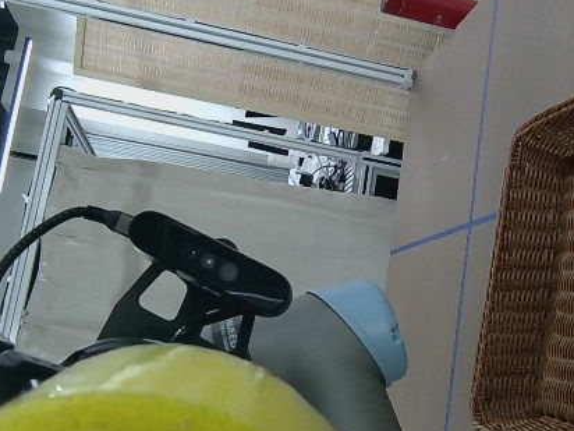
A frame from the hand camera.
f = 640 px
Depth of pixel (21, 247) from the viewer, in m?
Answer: 0.33
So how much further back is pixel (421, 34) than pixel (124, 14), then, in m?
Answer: 0.48
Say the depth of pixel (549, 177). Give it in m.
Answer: 0.69
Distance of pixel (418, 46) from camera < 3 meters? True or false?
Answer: True
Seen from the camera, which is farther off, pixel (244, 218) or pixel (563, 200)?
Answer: pixel (244, 218)
